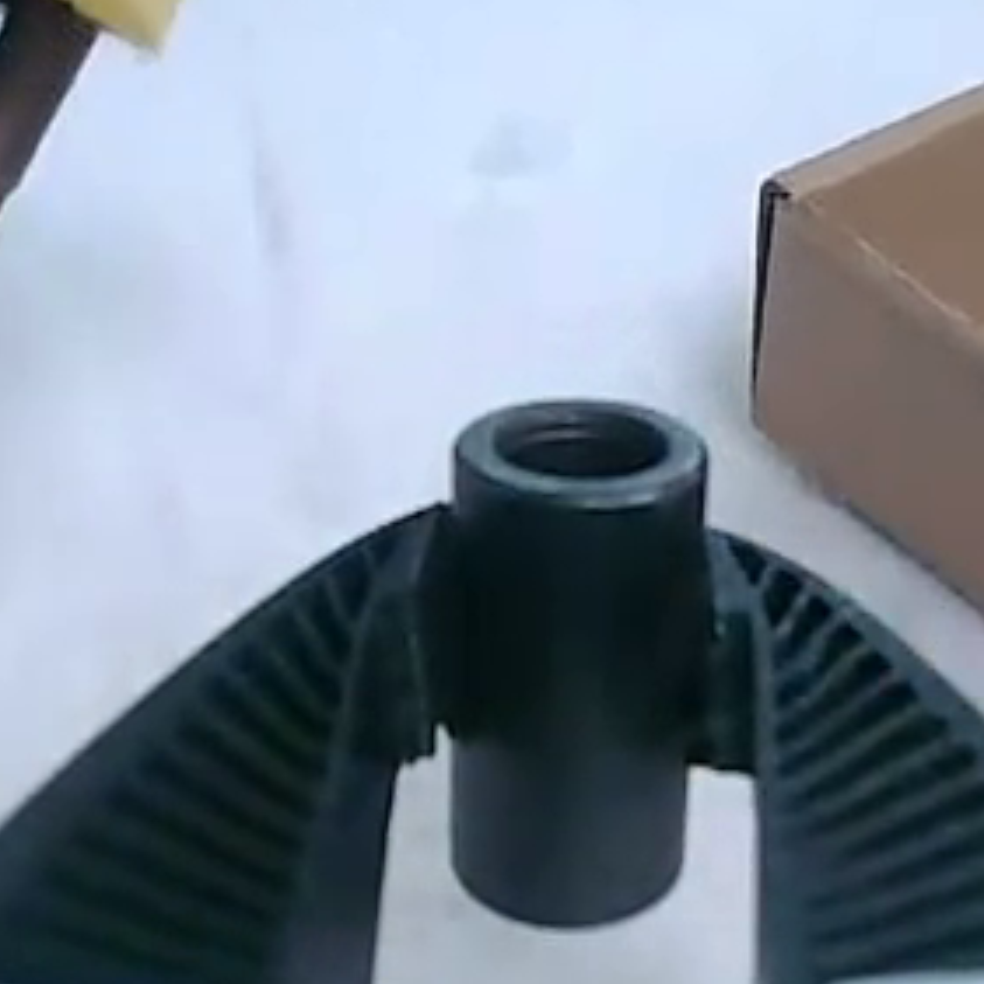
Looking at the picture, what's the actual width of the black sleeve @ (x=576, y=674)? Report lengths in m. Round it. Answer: I'd estimate 0.02 m.
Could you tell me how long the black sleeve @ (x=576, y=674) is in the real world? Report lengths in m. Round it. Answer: Maybe 0.04 m.
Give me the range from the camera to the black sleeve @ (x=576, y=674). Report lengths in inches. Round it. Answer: 5 in from the camera.
